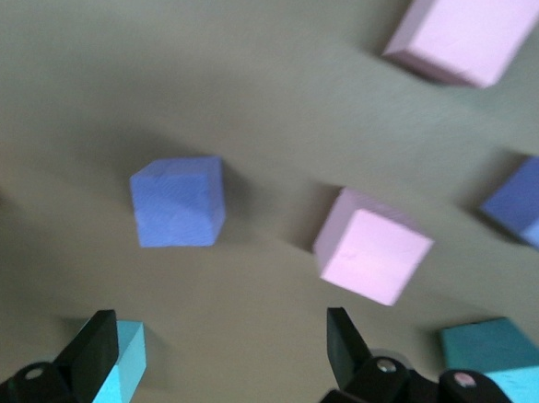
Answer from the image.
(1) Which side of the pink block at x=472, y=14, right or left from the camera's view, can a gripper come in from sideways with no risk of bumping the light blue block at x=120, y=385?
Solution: right
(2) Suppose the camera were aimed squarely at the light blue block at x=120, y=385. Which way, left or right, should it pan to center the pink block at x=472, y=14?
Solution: right
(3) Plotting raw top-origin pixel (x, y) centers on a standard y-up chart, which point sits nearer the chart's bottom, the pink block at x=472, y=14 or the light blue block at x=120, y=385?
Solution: the pink block
